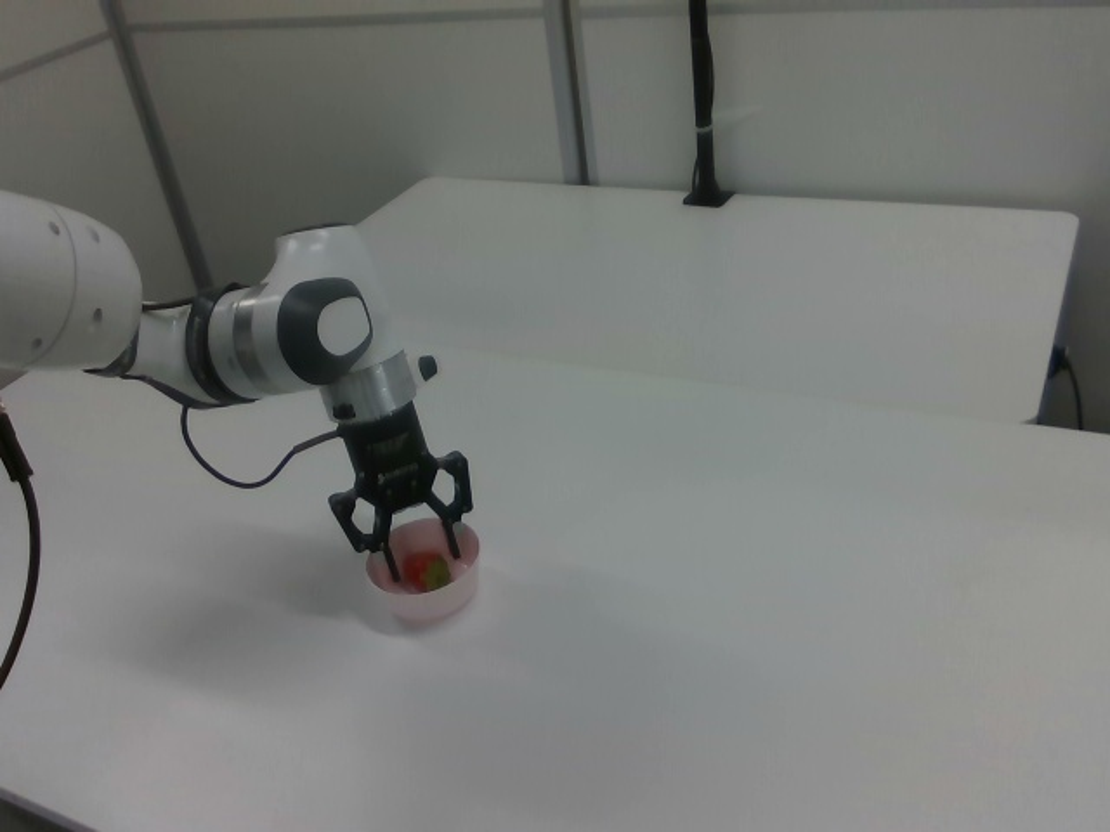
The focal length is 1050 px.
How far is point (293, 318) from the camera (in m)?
0.862
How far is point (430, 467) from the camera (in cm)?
103.7
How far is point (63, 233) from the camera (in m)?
0.653
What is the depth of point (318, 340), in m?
0.871
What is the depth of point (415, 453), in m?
1.009
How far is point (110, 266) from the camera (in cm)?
67.9
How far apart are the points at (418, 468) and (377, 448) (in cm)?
5.9
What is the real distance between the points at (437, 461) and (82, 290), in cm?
44.5
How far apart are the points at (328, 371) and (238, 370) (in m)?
0.074
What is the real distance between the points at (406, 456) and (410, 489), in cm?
4.7
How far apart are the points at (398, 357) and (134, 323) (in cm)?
31.0
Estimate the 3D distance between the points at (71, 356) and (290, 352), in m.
0.207
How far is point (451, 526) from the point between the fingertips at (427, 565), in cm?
5.0
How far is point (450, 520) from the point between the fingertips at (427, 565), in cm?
5.6
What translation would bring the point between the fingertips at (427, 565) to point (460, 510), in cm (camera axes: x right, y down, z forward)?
3.5, -5.8, -1.5
